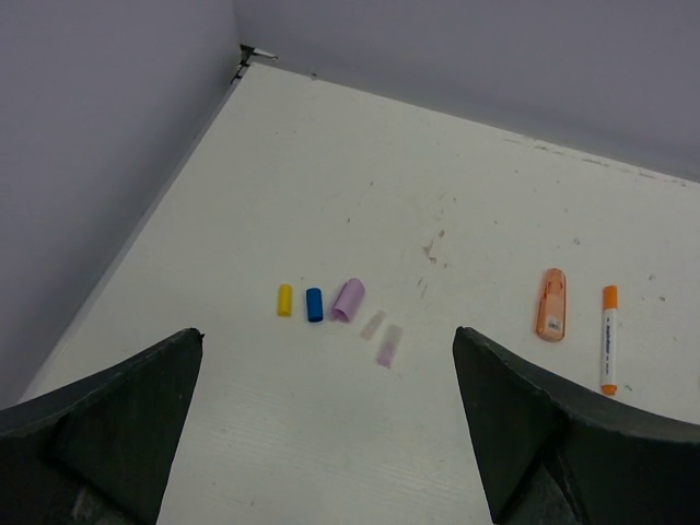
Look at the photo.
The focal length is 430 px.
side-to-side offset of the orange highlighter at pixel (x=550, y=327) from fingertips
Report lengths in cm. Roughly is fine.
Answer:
20 right
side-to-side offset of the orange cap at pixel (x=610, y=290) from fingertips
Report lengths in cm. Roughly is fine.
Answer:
29 right
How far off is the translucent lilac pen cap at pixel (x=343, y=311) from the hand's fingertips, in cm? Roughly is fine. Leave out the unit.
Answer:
25
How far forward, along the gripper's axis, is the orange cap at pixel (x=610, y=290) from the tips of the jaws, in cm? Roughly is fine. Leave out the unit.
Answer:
20
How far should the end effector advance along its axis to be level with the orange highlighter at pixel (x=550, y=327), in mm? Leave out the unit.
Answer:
154
